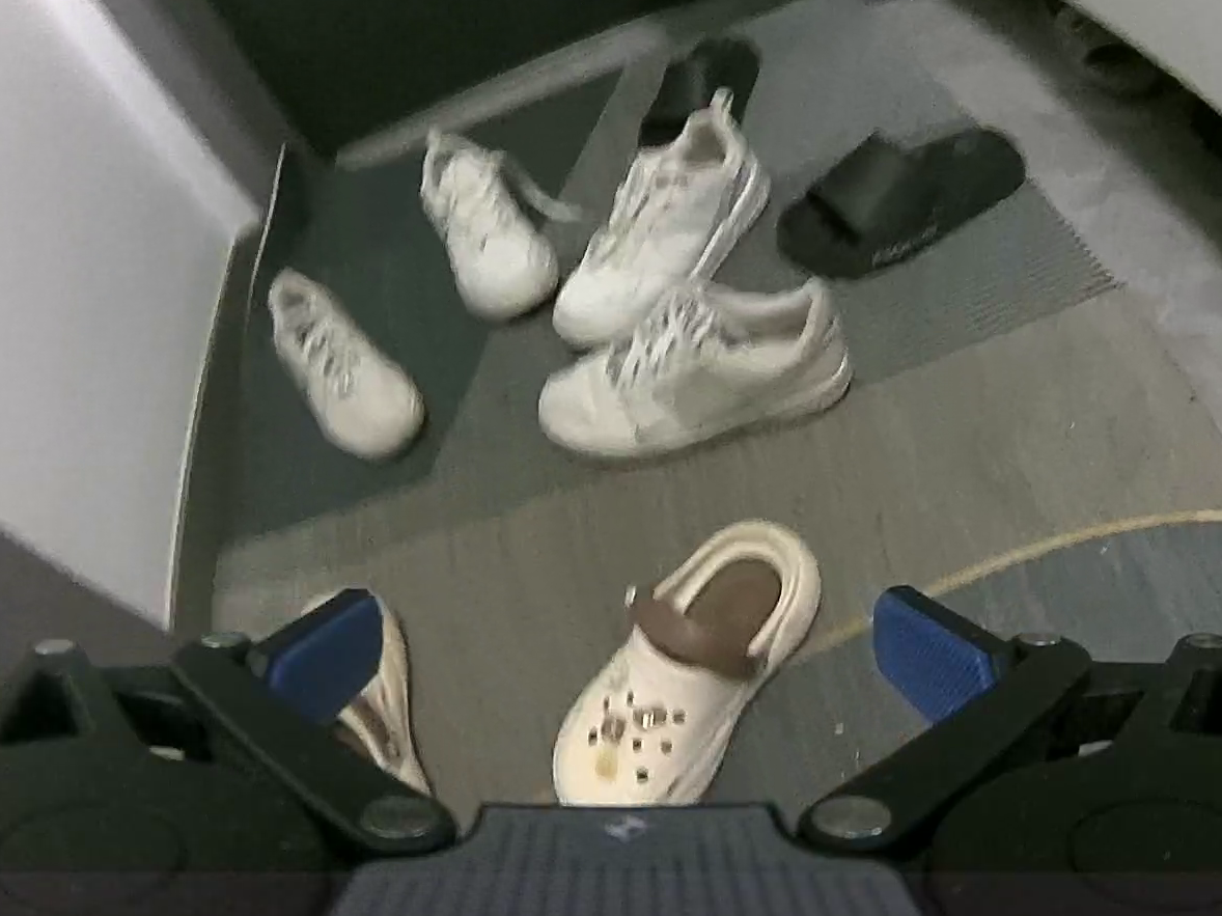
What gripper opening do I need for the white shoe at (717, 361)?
Best guess: 12 centimeters.
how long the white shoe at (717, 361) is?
I'd say 27 centimeters.
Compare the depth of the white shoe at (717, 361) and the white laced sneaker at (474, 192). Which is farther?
The white laced sneaker is the farther one.
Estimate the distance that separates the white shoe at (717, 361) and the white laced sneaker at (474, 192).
The distance is about 40 centimeters.
